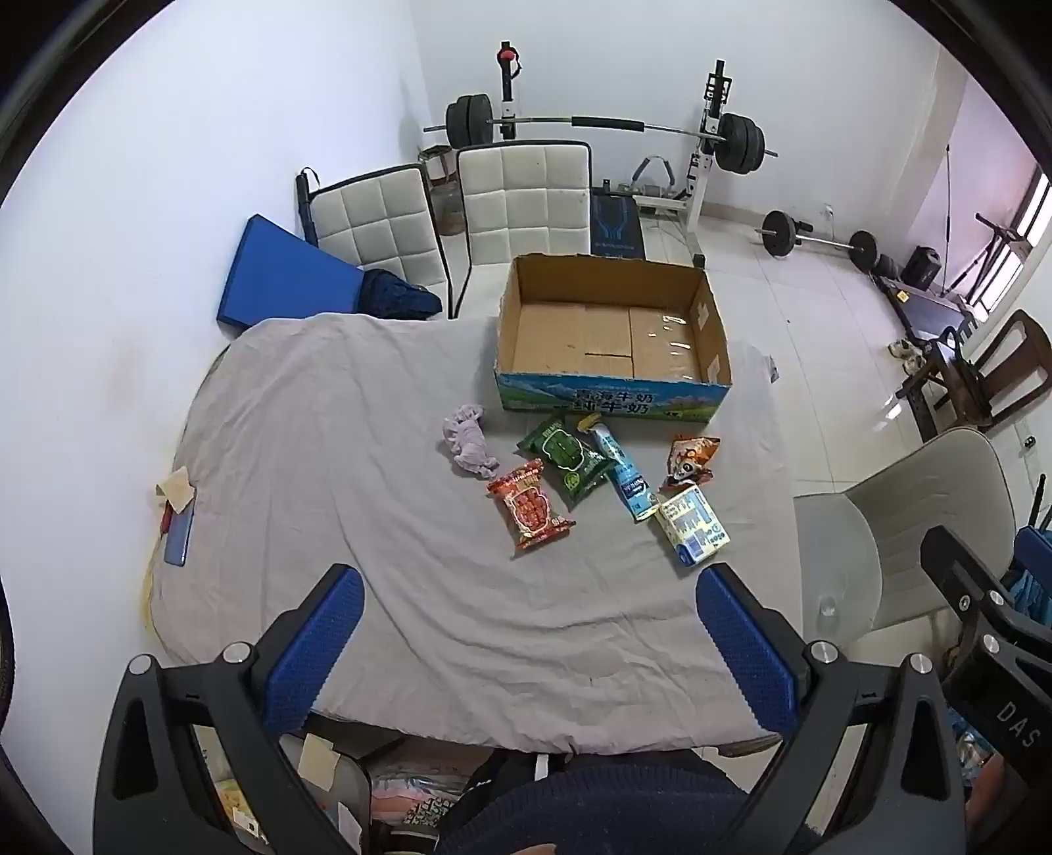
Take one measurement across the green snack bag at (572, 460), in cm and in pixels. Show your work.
Actual size ~ 11.5 cm
Edges: (538, 426), (597, 485)
Apparent size = sqrt((597 - 538)**2 + (485 - 426)**2) = 83 px
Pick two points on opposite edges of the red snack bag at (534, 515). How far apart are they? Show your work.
Actual size ~ 10.3 cm
Edges: (512, 471), (547, 540)
Apparent size = sqrt((547 - 512)**2 + (540 - 471)**2) = 77 px
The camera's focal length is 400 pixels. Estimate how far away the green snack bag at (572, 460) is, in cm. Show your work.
Distance from the camera = focal length * actual size / apparent size = 400 * 11.5 / 83 = 55.4 cm
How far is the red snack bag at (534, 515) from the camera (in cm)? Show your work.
Distance from the camera = focal length * actual size / apparent size = 400 * 10.3 / 77 = 53.5 cm
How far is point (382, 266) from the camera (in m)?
1.07
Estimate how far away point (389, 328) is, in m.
0.66
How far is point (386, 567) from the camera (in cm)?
47.5
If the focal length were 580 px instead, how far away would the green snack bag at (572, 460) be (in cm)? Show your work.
Distance from the camera = focal length * actual size / apparent size = 580 * 11.5 / 83 = 80.4 cm
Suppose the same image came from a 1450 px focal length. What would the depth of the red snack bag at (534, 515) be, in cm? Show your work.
Distance from the camera = focal length * actual size / apparent size = 1450 * 10.3 / 77 = 194.0 cm
